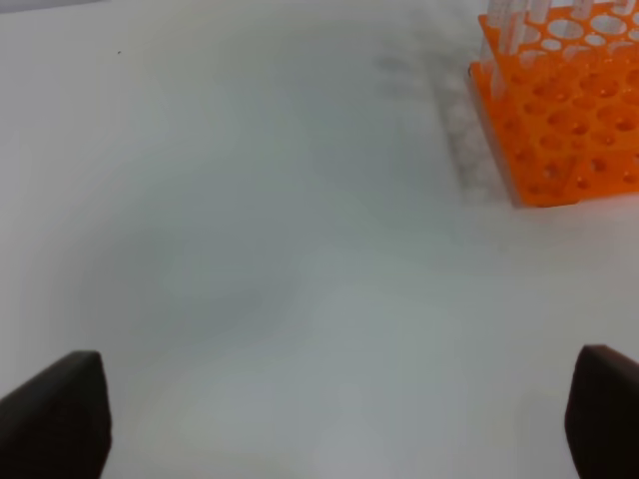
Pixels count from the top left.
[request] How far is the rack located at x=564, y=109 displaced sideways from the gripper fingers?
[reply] Right 16 cm.
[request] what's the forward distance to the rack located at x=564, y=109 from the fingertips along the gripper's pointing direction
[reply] 31 cm.
